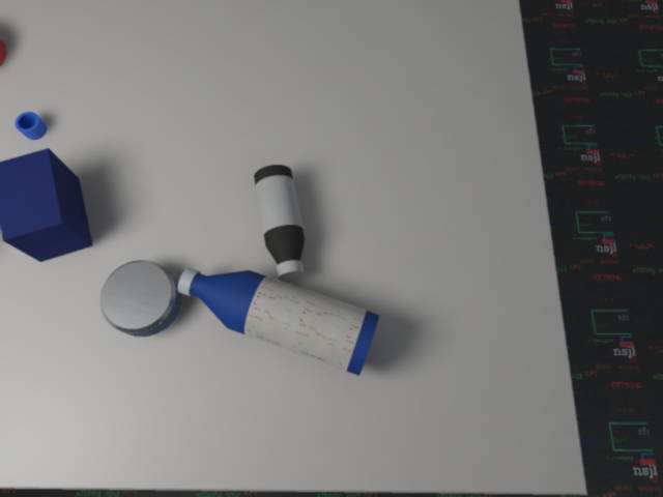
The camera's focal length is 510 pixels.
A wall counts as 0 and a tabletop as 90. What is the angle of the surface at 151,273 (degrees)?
90
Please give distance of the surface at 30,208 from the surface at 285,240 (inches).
11.0
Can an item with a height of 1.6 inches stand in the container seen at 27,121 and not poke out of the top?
No
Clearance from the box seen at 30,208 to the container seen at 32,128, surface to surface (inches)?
2.9
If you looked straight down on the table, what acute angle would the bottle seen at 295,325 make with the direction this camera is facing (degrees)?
72
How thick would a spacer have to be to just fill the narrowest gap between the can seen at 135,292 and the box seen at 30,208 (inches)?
2.3
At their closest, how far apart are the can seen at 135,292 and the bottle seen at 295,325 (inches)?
0.2
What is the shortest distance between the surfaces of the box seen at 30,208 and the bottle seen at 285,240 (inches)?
8.2
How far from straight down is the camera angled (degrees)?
19
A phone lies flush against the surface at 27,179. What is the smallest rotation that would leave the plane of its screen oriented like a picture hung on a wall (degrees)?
90
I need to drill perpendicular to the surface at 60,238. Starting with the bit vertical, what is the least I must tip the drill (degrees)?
90
